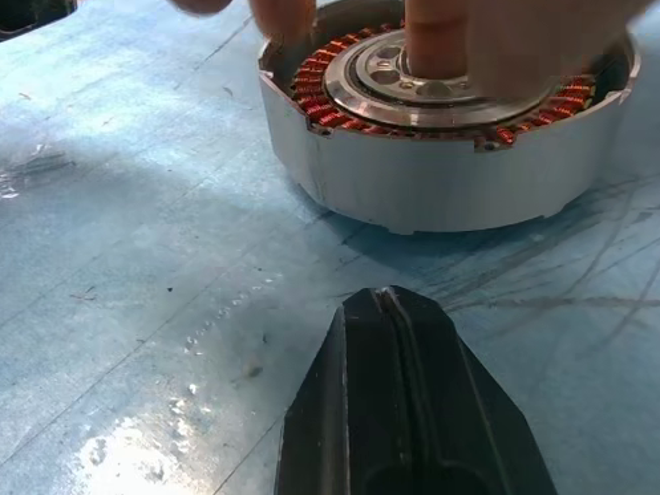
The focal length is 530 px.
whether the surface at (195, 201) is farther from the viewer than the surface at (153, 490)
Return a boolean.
True
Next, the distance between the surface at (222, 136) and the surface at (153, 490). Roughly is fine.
Roughly 5 inches.
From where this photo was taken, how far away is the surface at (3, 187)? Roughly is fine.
Roughly 7 inches.
